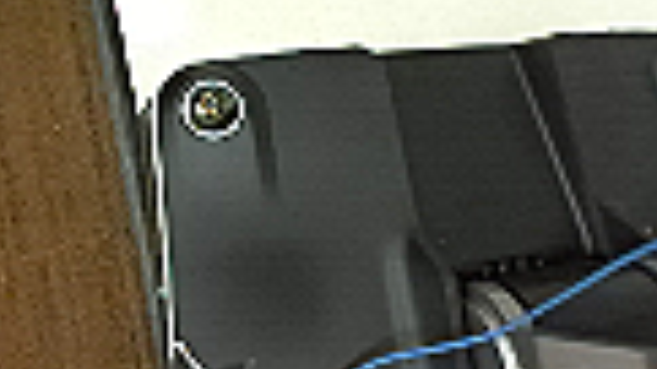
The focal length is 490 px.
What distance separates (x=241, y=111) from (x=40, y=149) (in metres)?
0.40

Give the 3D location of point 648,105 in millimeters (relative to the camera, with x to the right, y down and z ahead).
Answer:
(350, -87, 543)

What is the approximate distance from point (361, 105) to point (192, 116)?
153 mm

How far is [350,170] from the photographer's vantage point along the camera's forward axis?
1.469 ft

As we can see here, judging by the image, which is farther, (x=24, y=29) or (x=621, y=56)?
(x=24, y=29)

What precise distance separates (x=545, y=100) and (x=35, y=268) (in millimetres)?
666

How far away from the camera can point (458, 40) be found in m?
0.83

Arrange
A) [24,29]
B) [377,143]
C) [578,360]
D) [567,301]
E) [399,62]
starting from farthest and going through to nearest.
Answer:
[24,29]
[399,62]
[377,143]
[567,301]
[578,360]

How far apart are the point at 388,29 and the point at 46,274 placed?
2.046 feet

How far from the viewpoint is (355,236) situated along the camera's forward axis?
1.434ft

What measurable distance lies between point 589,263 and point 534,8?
22.75 inches

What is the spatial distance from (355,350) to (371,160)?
0.17 m

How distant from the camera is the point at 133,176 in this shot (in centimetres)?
68.2

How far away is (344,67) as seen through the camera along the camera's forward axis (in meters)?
0.46

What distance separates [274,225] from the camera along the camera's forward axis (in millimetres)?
427

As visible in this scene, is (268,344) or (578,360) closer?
(578,360)

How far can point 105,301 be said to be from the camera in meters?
0.66

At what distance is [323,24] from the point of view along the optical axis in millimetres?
784

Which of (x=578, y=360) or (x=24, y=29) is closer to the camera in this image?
(x=578, y=360)

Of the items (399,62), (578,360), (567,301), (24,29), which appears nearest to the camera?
(578,360)

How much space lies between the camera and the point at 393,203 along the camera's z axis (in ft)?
1.47

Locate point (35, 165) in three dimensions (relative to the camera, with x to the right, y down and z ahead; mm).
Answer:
(-396, -26, 658)

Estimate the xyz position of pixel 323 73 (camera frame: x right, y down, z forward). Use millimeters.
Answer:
(-5, -103, 454)
